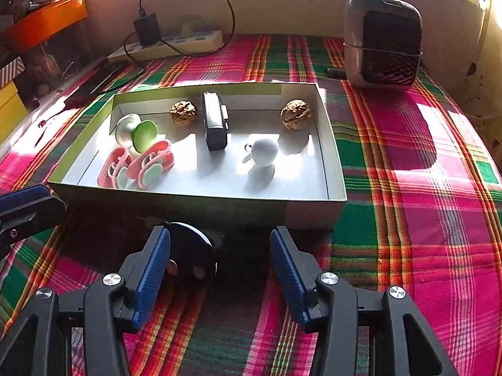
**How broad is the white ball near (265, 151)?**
Approx. 2.1 cm.

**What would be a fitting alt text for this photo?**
A robot gripper faces an open box of small objects on a bright plaid tablecloth.

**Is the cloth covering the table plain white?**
No, it has a colourful plaid pattern.

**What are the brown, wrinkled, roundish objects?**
Walnuts

